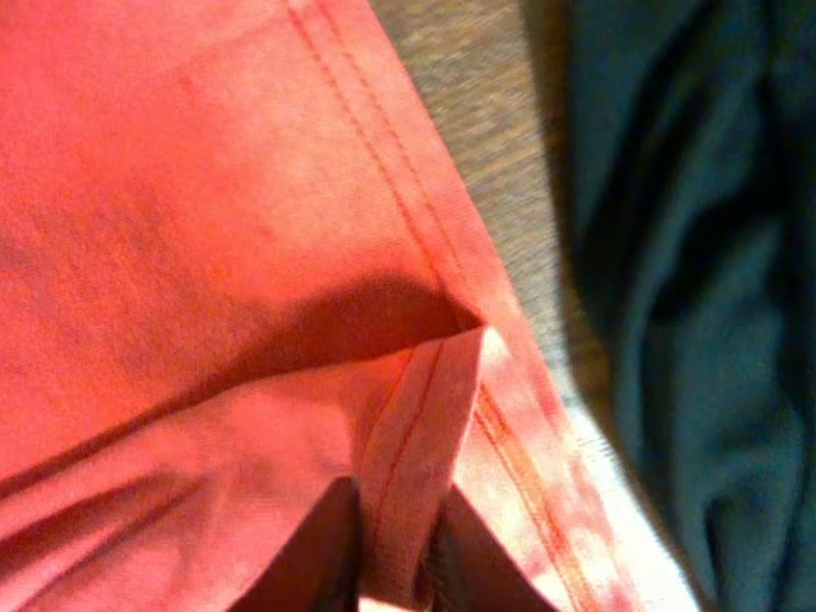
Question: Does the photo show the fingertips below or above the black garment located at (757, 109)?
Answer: below

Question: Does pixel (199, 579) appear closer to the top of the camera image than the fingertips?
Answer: no

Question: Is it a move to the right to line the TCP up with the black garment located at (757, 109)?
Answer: yes

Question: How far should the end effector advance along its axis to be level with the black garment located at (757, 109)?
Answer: 46 mm

